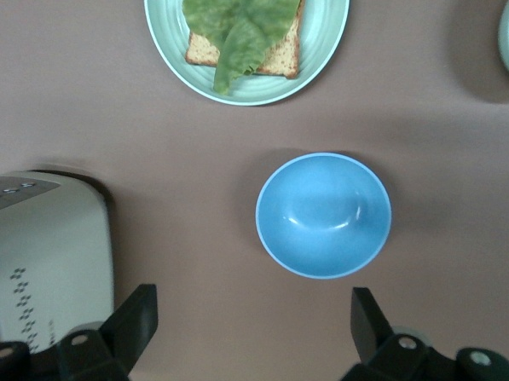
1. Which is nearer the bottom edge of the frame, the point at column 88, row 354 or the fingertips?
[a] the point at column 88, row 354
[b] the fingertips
a
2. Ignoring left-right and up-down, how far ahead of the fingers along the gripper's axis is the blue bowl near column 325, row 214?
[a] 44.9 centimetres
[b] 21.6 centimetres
b
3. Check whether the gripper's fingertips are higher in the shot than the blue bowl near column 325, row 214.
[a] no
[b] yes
a
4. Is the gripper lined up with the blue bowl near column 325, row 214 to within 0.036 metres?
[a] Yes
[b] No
b
